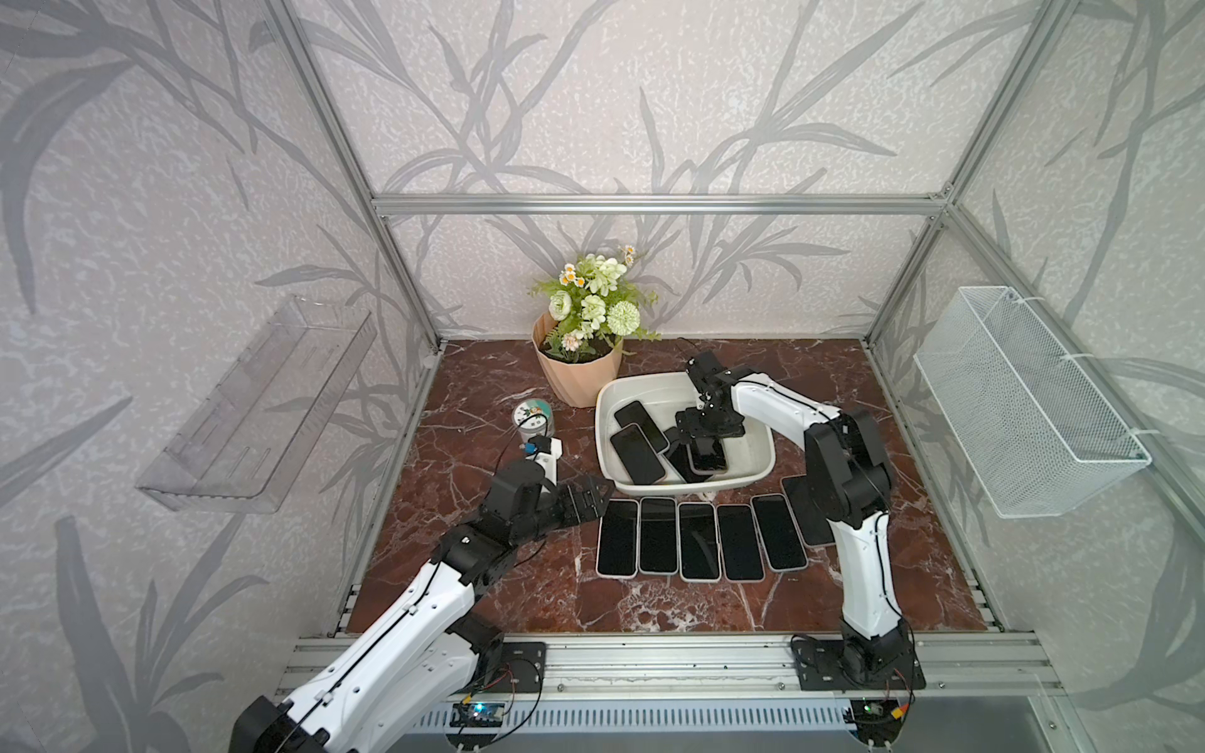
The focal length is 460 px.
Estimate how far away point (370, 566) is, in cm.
85.8
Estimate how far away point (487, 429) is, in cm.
105.3
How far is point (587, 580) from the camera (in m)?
0.841
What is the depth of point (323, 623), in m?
0.834
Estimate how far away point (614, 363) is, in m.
0.987
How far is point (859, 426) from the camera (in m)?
0.582
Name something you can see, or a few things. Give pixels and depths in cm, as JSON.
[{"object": "phone pink case in box", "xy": [735, 526], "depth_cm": 89.6}, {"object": "small phone pink case", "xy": [715, 466], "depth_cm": 94.9}, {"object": "large phone grey case", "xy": [776, 526], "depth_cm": 89.6}, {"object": "phone with cream case", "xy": [695, 516], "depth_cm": 92.9}, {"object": "beige flower pot", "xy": [586, 383], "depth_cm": 98.8}, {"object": "large phone pink case", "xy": [641, 464], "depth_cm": 96.6}]
